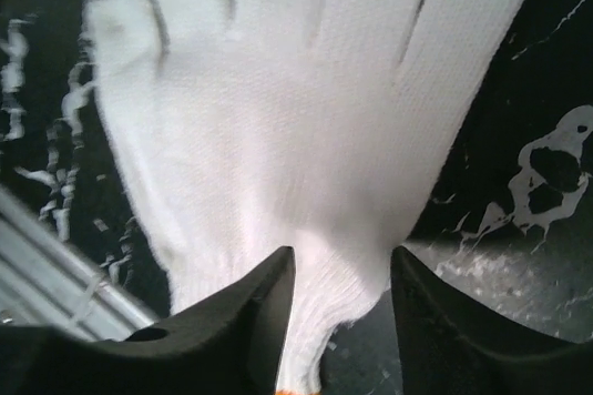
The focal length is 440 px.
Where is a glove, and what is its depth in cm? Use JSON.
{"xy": [284, 94], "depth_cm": 14.5}
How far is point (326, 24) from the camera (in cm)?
13.2
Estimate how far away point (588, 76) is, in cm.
12.1
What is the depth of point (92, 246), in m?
0.216
